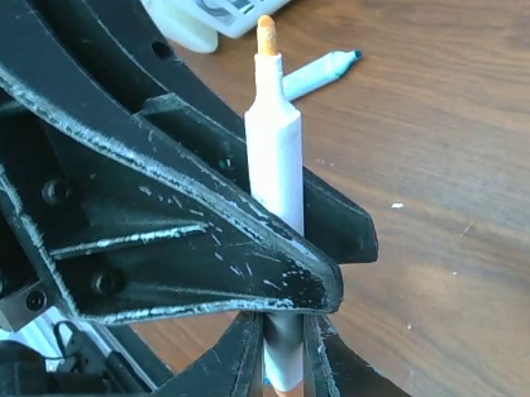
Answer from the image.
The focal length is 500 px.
- Estimate the distance between the camera and the white pen at pixel (273, 134). Measure in centimeters. Answer in a sentence.
- From the viewpoint of this photo, the white pen at pixel (273, 134) is 10.7 cm away.
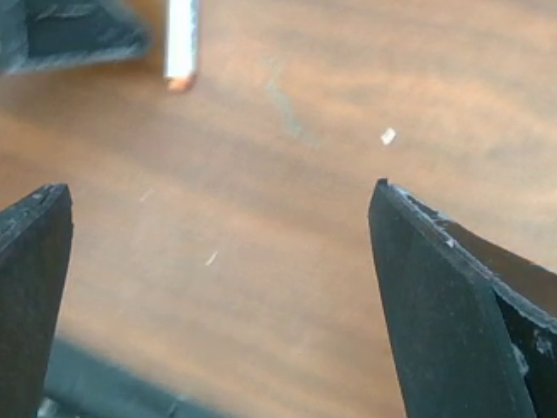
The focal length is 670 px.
- Estimate the distance between the camera and the white pen at pixel (182, 22). Measure in centimeters. Answer in a sentence.
- From the viewpoint of this photo, the white pen at pixel (182, 22) is 36.0 cm away.
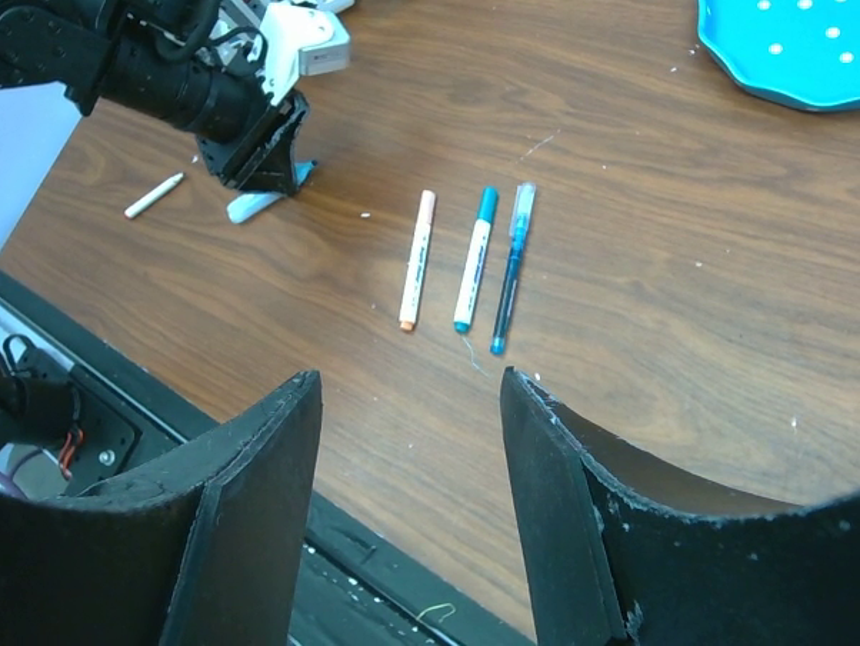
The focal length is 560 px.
- Estimate the distance between the camera and the light blue cap at pixel (490, 196). Measure in centimeters. Answer in a sentence.
- From the viewpoint of this photo, the light blue cap at pixel (490, 196) is 46.2 cm away.
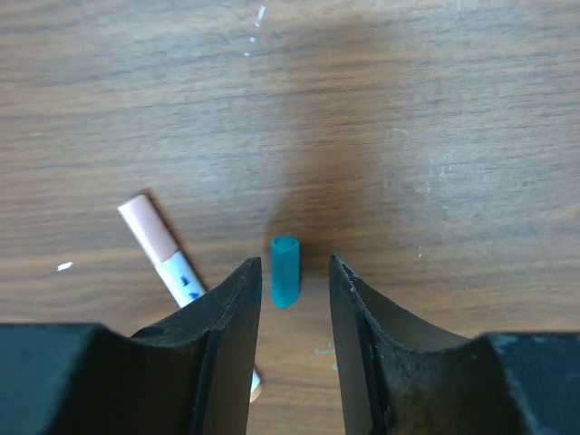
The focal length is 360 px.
- Estimate the distance between the camera and the teal pen cap at pixel (285, 246). Measure in centimeters. Answer in a sentence.
- From the viewpoint of this photo, the teal pen cap at pixel (285, 246) is 15.0 cm away.
